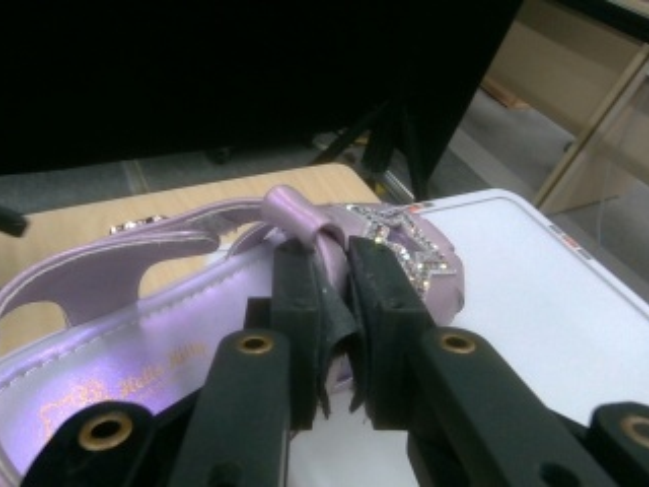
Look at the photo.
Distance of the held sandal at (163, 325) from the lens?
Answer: 141 millimetres
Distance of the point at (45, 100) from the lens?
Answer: 1068 millimetres
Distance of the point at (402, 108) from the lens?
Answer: 1527 millimetres
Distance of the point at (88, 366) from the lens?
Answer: 120 millimetres
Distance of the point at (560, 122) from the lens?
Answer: 1623 millimetres
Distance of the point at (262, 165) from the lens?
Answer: 1607 millimetres
